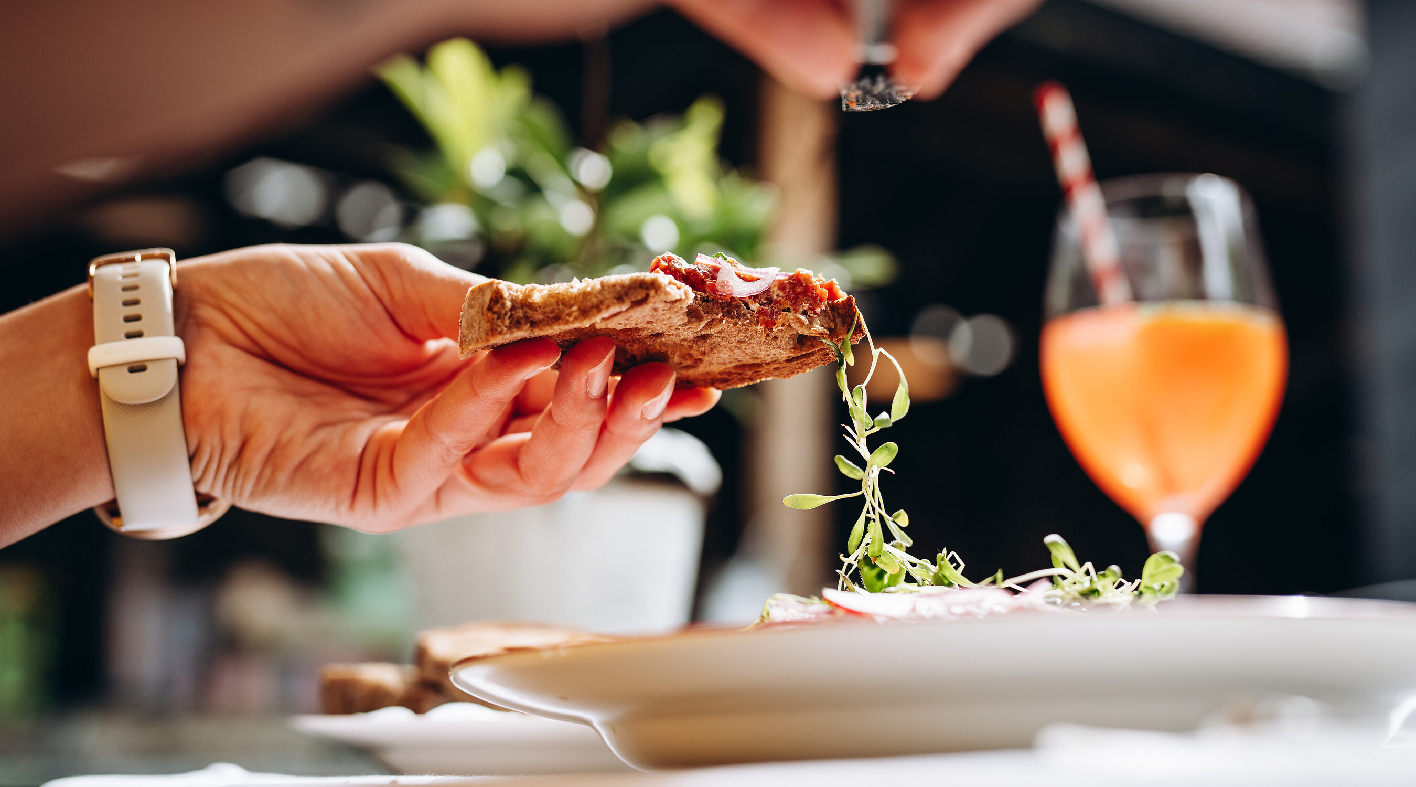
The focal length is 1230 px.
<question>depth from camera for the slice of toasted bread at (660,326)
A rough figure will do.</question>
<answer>It's roughly 310 mm from the lens.</answer>
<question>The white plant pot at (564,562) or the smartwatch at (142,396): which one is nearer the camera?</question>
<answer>Closer: the smartwatch</answer>
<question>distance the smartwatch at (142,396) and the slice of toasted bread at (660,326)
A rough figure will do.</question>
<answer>Straight line: 162 mm.</answer>
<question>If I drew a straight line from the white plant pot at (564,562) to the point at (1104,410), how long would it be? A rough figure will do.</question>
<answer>297 mm or so.</answer>
